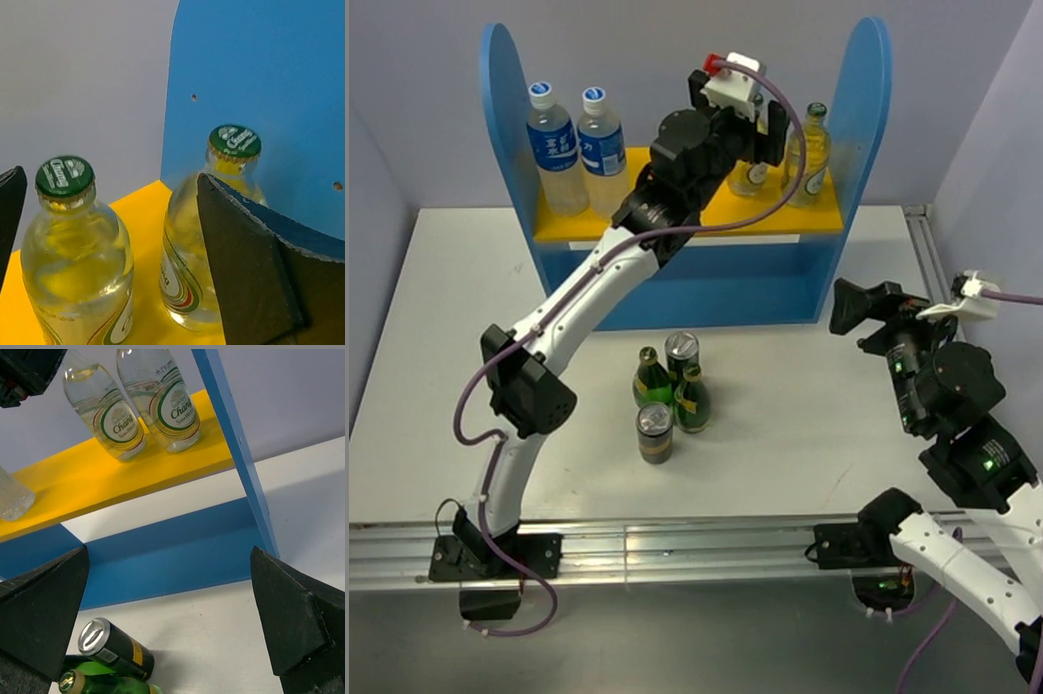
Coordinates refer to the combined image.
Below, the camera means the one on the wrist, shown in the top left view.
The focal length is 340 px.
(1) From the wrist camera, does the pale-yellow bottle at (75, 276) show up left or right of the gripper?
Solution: left
